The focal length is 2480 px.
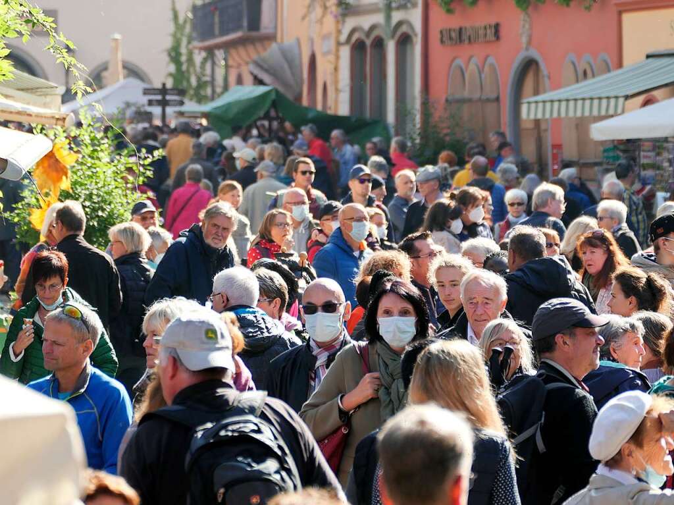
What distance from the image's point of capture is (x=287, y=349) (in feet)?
41.5

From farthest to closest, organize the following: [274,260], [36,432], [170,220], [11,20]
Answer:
[170,220]
[274,260]
[11,20]
[36,432]

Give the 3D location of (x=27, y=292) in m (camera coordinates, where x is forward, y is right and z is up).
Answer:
(15.73, -1.96, -0.25)

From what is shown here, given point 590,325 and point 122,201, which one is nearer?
point 590,325

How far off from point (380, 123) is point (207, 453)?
39.1m

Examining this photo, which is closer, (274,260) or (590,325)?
(590,325)

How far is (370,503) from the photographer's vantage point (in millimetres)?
8651

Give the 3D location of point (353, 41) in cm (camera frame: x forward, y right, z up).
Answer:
(5813, 38, 493)

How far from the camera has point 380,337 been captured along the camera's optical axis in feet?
36.2

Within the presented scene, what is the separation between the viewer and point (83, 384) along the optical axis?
35.2 ft

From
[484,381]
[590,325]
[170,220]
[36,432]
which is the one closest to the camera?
[36,432]

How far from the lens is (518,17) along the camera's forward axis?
1760 inches

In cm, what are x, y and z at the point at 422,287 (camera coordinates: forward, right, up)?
(1663, 58, -23)

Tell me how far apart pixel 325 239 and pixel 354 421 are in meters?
9.94

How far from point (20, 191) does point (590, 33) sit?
16.0m

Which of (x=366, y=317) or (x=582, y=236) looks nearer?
(x=366, y=317)

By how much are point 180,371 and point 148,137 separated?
114 feet

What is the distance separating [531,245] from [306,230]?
688 cm

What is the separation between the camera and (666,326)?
13.3m

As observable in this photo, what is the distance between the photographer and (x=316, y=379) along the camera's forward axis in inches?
467

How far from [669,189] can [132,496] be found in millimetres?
23213

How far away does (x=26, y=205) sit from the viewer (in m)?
20.8

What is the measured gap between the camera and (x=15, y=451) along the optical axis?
4.51m
